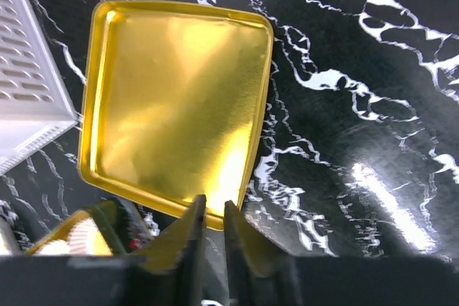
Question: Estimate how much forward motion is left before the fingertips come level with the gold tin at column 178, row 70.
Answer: ~4.9 inches

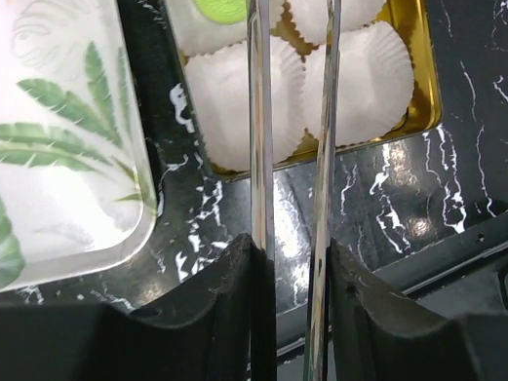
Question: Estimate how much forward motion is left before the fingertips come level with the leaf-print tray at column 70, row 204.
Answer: ~3.3 inches

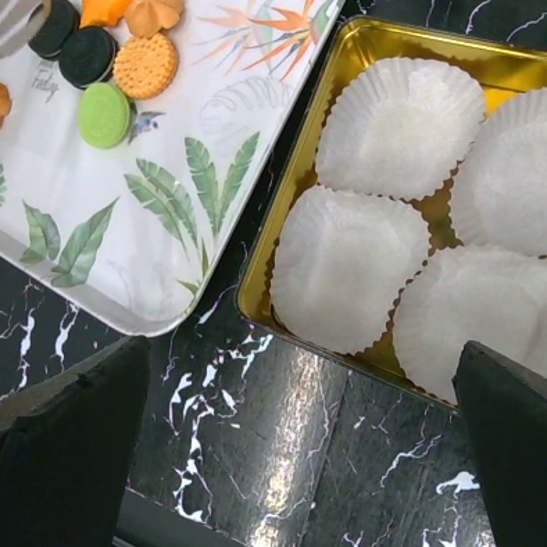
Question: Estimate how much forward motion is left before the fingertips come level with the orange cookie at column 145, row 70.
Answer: ~10.6 inches

